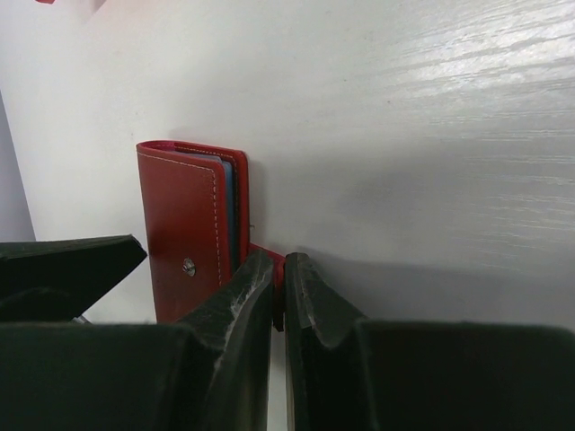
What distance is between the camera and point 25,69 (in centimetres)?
42.4

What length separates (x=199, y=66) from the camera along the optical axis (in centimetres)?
17.9

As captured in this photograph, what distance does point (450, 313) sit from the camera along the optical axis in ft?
0.369

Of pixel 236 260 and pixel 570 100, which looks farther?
pixel 236 260

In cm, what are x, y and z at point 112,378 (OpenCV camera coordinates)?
(-1.4, 1.3, 3.1)

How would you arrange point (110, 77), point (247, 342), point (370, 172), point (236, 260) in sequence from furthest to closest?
point (110, 77)
point (236, 260)
point (370, 172)
point (247, 342)

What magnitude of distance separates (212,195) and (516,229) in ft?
0.361

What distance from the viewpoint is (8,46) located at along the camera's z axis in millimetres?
464

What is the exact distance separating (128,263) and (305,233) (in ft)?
0.353

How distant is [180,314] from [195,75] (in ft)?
0.398

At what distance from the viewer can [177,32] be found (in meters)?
0.187

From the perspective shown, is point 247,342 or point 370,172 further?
point 370,172

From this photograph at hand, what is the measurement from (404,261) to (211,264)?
0.287 ft

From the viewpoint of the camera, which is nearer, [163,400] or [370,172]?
[163,400]

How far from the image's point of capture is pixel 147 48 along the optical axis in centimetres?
21.0

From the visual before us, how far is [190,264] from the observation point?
184 millimetres

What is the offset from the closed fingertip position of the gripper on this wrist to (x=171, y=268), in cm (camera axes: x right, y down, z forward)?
(-5.7, 1.0, 5.2)

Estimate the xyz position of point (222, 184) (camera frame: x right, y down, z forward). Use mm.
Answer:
(-26, -13, 157)

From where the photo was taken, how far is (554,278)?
0.091 m

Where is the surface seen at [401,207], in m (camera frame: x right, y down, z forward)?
(0.034, -0.002, 0.117)

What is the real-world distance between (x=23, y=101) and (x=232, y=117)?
427mm

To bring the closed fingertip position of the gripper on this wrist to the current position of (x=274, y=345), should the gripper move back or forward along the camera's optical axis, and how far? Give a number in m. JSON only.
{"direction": "forward", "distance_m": 0.027}

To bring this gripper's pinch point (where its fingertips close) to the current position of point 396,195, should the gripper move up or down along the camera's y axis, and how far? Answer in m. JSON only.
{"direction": "up", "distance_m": 0.024}

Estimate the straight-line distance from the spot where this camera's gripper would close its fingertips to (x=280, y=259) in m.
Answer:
0.011

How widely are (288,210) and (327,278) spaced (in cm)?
3.1

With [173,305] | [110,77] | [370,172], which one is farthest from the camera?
[110,77]

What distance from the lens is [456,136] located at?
101 millimetres
